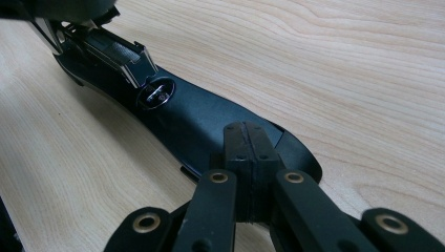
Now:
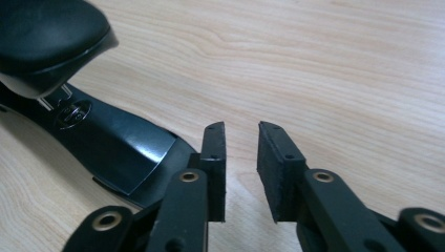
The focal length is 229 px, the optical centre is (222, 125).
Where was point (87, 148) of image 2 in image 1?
[174, 135]
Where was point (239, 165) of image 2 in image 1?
[357, 174]
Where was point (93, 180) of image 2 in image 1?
[181, 170]
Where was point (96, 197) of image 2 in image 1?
[182, 192]
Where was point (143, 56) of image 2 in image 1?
[220, 31]
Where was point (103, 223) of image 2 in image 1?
on the gripper
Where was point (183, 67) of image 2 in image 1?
[270, 46]
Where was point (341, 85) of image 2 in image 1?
out of view
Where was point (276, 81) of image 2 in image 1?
[395, 70]
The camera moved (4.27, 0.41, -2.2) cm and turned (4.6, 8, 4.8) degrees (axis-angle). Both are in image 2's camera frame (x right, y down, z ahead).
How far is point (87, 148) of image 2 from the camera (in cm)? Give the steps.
Match in image 1: (174, 135)
Lens distortion: small
With the camera's turn undone = (174, 135) rotated by (-4.6, -8, -4.8) degrees = (141, 160)
Parallax in x = 141 − 87 = 54 px
Pixels from centre = 141 − 222 = -81 px
Depth = (focal length × move right − pixels from centre × move ahead) / parallax = (229 × 4.27 − (-81) × (-2.2)) / 54 = (977.83 − 178.2) / 54 = 799.63 / 54 = 14.8 cm
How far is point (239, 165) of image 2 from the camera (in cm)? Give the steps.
Match in image 1: (357, 174)
Lens distortion: small
With the camera's turn undone = (357, 174) rotated by (-4.6, -8, -4.8) degrees = (323, 180)
Parallax in x = 323 − 239 = 84 px
Pixels from centre = 323 − 222 = 101 px
Depth = (focal length × move right − pixels from centre × move ahead) / parallax = (229 × 4.27 − 101 × (-2.2)) / 84 = (977.83 − (-222.2)) / 84 = 1200.03 / 84 = 14.3 cm
